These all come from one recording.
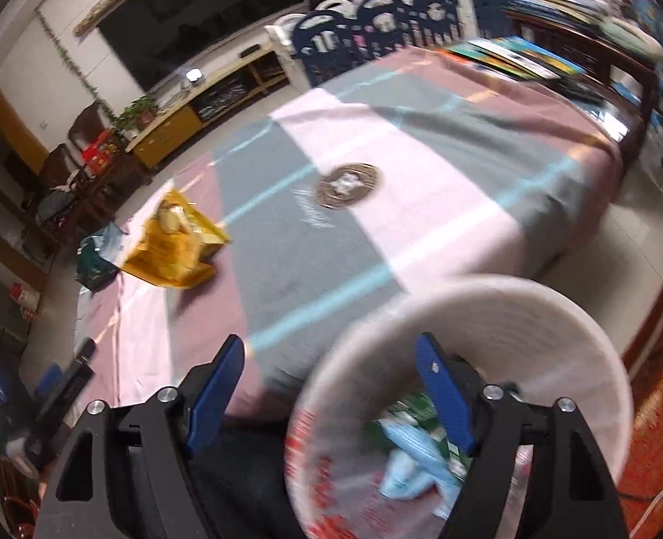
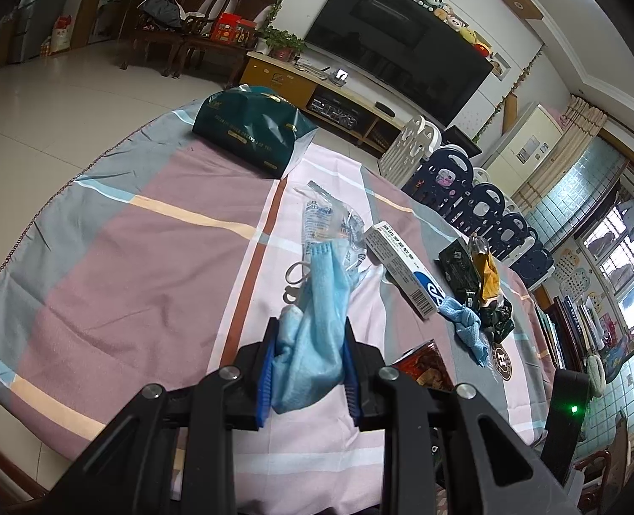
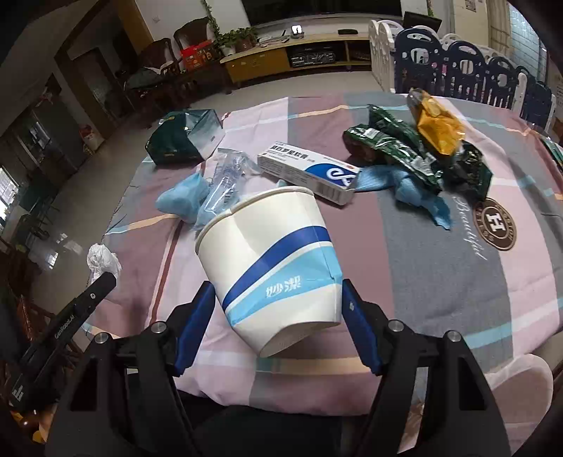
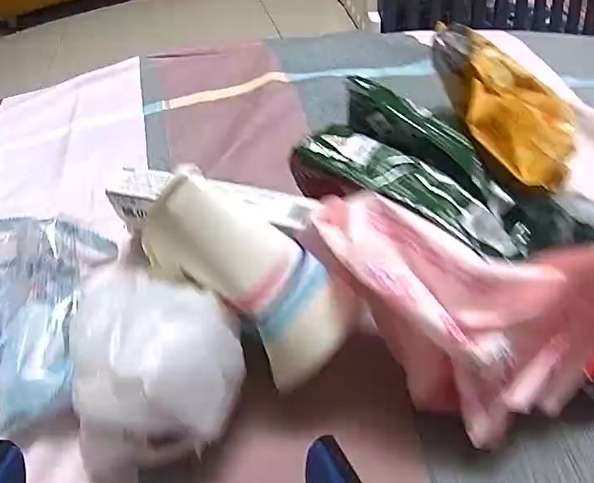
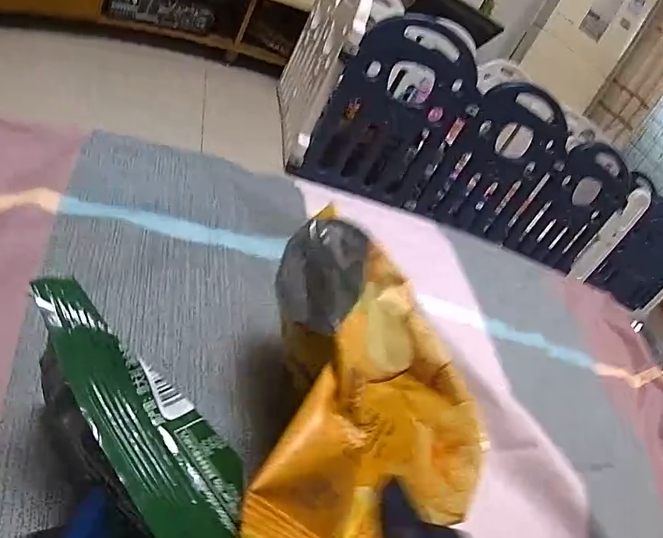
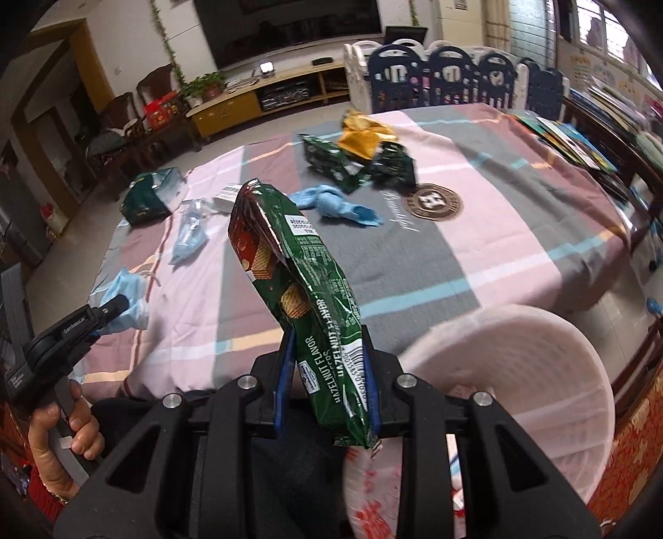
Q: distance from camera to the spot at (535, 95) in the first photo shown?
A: 27.6 centimetres
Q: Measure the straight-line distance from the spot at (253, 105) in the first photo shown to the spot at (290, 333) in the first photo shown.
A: 230.3 centimetres
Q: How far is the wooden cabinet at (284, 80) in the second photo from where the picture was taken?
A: 175.1 centimetres
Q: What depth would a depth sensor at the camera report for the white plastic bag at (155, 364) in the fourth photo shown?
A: 16.5 centimetres
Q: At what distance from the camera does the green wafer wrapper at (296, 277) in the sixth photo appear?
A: 9.8 centimetres
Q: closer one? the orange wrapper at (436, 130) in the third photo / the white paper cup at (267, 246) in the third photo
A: the white paper cup
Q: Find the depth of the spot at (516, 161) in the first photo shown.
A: 25.5 centimetres
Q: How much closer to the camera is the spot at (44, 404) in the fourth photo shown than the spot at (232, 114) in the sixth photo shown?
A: 166.8 centimetres
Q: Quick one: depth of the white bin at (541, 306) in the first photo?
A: 18.0 centimetres
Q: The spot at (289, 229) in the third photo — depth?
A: 11.7 centimetres
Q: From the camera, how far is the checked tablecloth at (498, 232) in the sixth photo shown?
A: 26.8 centimetres
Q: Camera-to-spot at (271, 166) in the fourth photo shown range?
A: 33.3 centimetres
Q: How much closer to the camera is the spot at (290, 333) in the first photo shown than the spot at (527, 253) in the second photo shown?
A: 140.0 centimetres
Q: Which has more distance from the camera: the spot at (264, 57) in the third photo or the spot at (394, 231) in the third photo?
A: the spot at (264, 57) in the third photo
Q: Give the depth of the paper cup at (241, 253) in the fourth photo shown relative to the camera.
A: 18.5 centimetres
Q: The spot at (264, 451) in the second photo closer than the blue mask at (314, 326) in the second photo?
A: no
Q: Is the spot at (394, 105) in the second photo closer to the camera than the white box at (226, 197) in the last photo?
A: no
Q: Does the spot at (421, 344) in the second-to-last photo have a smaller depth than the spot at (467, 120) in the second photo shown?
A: yes
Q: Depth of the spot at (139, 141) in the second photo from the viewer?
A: 24.5 centimetres
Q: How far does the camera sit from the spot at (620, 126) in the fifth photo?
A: 227.0 centimetres
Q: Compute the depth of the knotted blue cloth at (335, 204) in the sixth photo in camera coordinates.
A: 31.6 centimetres
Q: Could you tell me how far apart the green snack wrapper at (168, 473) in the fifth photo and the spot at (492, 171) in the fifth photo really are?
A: 150.0 centimetres
